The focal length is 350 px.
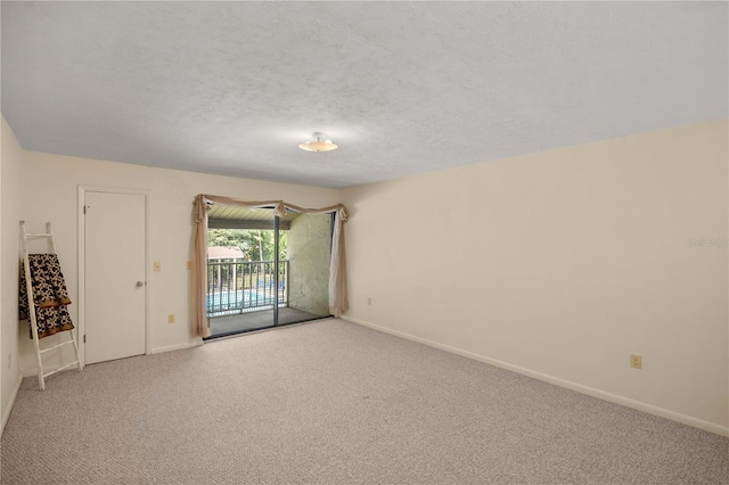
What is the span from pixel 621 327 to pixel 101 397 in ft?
14.4

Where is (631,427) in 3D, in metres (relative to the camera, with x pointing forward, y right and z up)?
(2.52, 1.94, -1.35)

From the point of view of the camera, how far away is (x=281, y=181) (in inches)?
202

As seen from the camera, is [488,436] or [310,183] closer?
[488,436]

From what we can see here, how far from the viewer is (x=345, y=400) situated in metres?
2.92

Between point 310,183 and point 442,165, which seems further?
point 310,183

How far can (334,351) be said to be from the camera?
417 cm

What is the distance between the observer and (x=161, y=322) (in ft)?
13.7

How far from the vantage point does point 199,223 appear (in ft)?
14.4

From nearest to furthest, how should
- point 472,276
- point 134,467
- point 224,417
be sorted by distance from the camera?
point 134,467, point 224,417, point 472,276

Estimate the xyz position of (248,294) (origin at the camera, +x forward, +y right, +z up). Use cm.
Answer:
(657, -219, -98)

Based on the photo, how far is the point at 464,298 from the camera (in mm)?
4070

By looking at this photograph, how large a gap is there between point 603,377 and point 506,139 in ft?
7.25

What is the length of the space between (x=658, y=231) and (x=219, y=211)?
580 cm

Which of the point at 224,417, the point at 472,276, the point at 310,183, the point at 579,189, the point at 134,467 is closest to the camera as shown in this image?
the point at 134,467

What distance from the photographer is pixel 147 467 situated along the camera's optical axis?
2039 millimetres

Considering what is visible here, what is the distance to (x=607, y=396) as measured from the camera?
294 cm

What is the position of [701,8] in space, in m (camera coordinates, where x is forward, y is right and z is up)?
(1.26, 1.23, 0.85)

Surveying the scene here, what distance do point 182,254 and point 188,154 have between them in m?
1.46

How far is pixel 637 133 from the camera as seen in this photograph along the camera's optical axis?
275 centimetres

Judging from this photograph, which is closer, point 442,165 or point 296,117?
point 296,117

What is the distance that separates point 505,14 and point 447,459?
2361mm

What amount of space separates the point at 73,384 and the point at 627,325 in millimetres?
4898
